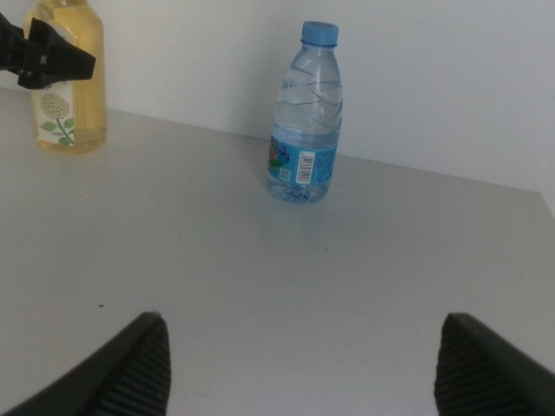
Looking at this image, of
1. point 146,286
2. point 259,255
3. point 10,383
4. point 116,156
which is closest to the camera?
point 10,383

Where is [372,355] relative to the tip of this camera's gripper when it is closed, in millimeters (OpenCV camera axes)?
(57, 65, 228)

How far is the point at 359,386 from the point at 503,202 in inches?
14.32

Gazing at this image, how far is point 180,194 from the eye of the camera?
511mm

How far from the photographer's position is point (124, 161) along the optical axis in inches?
22.09

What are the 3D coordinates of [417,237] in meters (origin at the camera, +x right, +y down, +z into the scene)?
(0.134, 0.028, 0.501)

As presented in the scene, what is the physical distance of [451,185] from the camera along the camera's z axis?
622mm

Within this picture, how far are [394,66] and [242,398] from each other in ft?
1.368

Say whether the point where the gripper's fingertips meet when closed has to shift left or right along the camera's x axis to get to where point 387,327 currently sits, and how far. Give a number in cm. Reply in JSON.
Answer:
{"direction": "right", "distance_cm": 7.3}

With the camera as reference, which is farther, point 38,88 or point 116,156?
point 116,156

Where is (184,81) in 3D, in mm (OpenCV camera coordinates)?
(-114, -155, 641)

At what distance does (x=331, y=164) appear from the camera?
52.0 centimetres

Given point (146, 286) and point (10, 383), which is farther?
point (146, 286)

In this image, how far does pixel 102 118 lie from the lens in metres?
0.571

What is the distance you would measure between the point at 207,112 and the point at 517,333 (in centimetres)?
43.2

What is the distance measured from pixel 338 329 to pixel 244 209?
17.7 cm

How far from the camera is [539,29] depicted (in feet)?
1.765

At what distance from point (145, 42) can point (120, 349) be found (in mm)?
590

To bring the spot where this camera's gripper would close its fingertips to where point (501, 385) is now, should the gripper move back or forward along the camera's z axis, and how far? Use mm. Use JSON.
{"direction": "back", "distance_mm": 30}

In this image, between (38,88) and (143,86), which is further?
(143,86)

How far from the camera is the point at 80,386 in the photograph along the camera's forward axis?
0.083 metres

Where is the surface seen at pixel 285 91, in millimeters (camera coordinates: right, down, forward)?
(7, -109, 491)

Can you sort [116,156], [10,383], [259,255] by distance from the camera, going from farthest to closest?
[116,156], [259,255], [10,383]

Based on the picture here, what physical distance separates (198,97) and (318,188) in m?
0.224

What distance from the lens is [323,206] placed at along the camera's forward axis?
20.97 inches

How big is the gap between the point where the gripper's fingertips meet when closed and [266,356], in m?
0.223

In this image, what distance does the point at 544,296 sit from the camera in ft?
1.437
